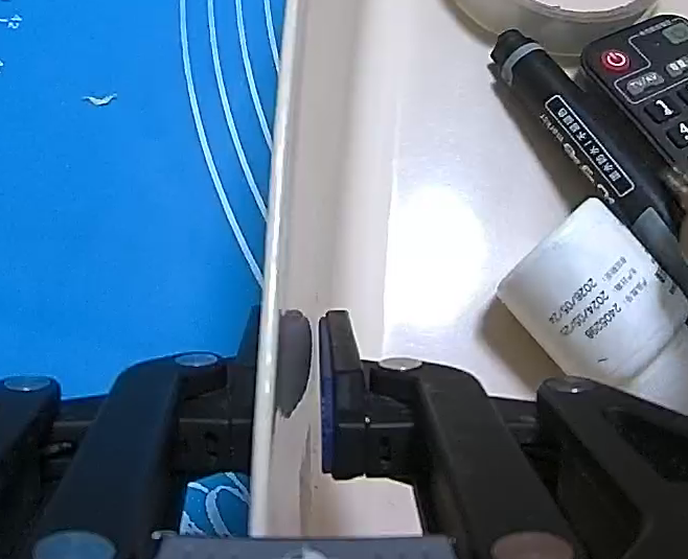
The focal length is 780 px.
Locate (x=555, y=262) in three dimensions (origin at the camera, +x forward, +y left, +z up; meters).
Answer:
(0.188, -0.052, 0.003)

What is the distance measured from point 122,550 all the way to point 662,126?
0.653 ft

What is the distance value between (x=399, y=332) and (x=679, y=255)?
0.079 metres

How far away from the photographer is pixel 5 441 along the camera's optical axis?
0.078 metres

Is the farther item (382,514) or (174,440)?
(382,514)

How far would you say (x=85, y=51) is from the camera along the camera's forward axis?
0.245 metres

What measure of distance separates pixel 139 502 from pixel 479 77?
0.203m

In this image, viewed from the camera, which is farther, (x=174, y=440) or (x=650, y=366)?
(x=650, y=366)

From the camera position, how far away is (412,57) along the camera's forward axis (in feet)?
0.802

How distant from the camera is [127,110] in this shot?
238 millimetres

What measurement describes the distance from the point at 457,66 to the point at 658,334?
11.2cm

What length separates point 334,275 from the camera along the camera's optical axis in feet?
0.664

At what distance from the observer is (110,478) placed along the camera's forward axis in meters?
0.074

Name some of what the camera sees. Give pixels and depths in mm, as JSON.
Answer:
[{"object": "blue mat", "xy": [95, 83], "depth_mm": 241}, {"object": "black marker", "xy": [568, 137], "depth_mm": 221}, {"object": "small white bottle", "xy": [599, 304], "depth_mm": 184}]

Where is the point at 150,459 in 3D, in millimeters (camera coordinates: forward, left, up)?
(79, 20, -19)

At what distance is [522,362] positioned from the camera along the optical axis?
214 mm

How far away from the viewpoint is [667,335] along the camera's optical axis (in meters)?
0.184

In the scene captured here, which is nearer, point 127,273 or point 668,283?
point 668,283
